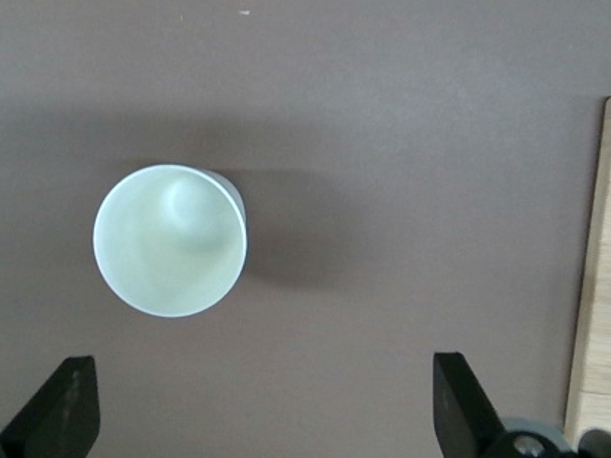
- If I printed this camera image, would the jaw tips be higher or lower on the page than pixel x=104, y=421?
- The jaw tips are higher in the camera image.
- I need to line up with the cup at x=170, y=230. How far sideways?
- Centering the tool tip on the cup at x=170, y=230 calls for a sideways translation of 0.070 m left.
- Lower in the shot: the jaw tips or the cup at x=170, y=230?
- In the shot, the jaw tips appear lower than the cup at x=170, y=230.
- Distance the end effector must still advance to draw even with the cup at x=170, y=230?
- The remaining forward travel before the fingers are even with the cup at x=170, y=230 is 0.194 m.
